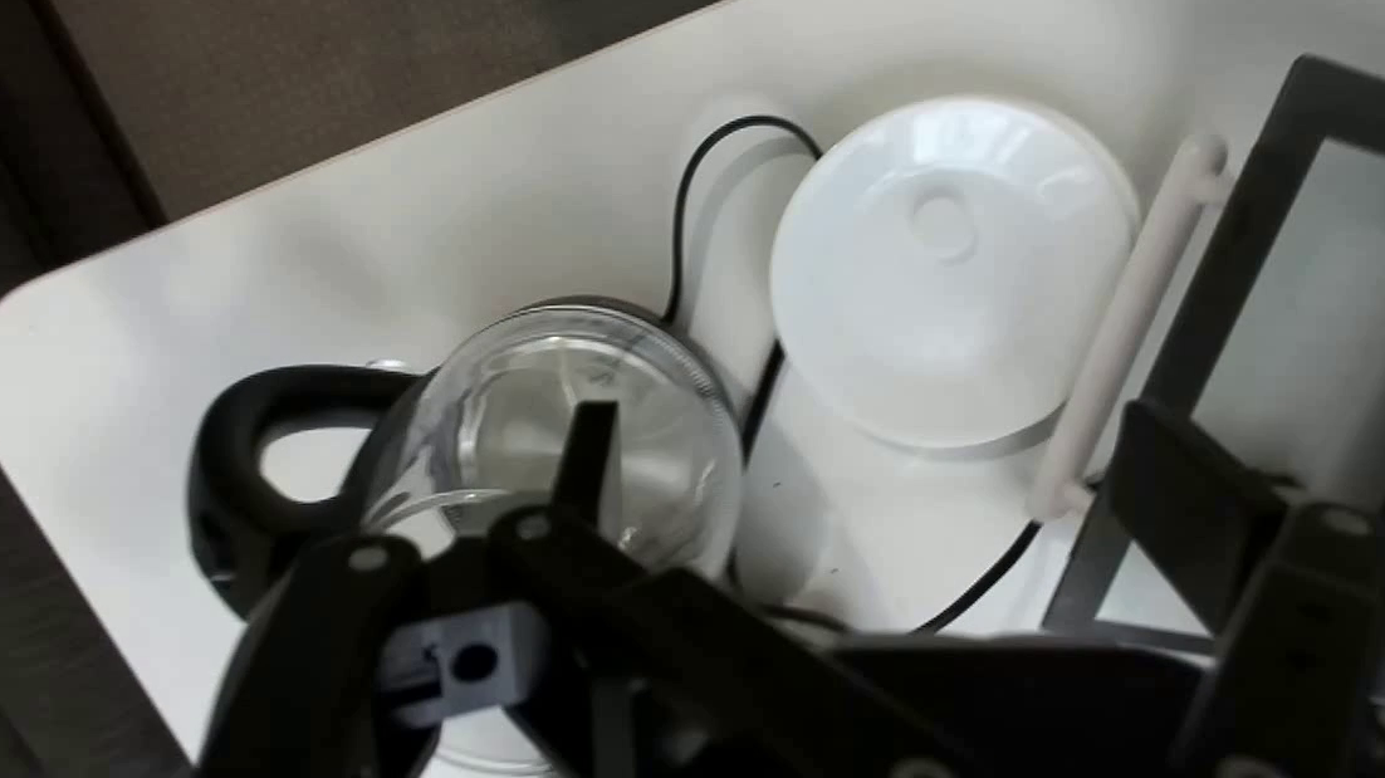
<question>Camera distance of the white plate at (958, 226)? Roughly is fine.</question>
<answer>That's 44 centimeters.</answer>
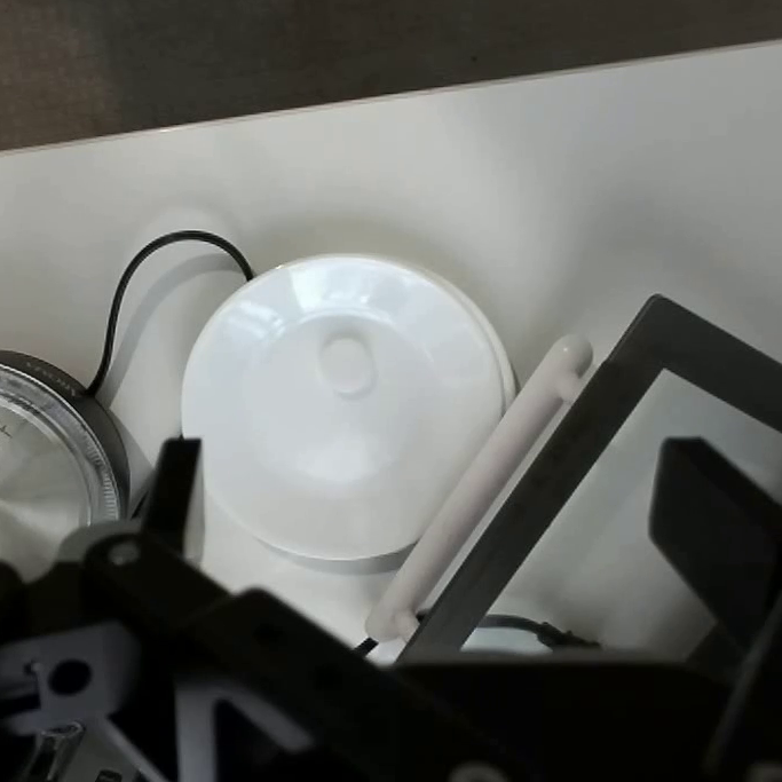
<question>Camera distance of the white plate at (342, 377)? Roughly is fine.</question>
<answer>That's 46 centimeters.</answer>
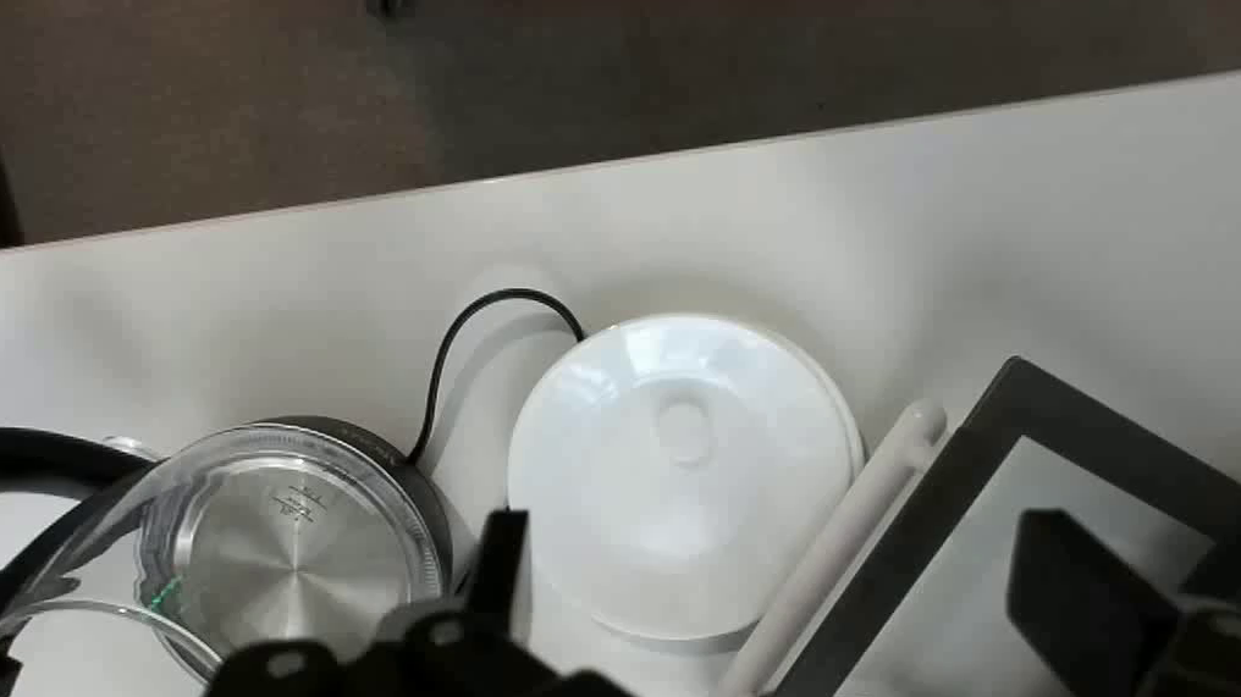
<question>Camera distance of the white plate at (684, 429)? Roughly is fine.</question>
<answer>That's 45 centimeters.</answer>
